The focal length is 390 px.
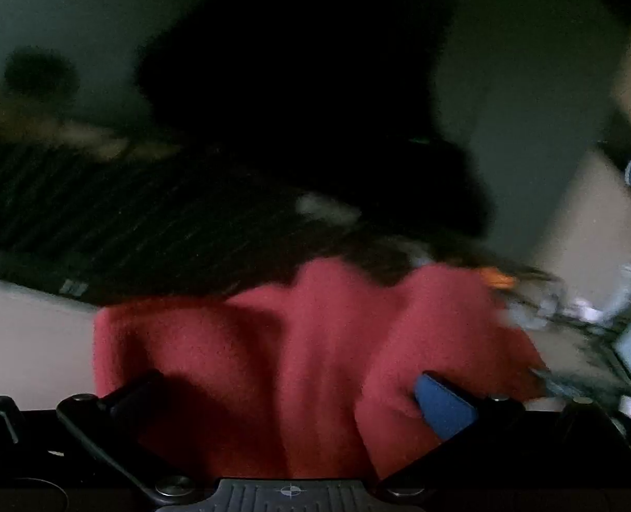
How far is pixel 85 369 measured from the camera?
18.6 cm

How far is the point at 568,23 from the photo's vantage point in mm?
241

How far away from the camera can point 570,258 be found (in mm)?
544

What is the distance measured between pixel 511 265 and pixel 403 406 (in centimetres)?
44.9

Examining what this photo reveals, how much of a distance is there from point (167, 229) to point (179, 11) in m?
0.146

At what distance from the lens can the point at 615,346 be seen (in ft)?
2.064

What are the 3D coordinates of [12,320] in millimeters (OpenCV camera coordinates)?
(-183, 36, 178)

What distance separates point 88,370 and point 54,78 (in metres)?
0.187

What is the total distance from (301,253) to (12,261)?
0.209 m

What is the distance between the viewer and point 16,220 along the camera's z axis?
7.62 inches

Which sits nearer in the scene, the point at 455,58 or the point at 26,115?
the point at 26,115

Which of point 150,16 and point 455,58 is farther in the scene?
point 455,58

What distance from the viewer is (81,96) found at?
20.2 cm

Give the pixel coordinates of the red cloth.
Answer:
[320, 352]

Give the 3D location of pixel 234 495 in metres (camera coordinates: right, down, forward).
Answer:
(-0.013, 0.040, 0.055)

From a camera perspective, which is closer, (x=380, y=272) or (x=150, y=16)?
(x=150, y=16)

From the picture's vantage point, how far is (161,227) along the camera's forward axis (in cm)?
24.8

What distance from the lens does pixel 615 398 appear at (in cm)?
52.8

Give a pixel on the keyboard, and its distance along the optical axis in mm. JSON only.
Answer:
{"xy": [91, 227], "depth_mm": 221}
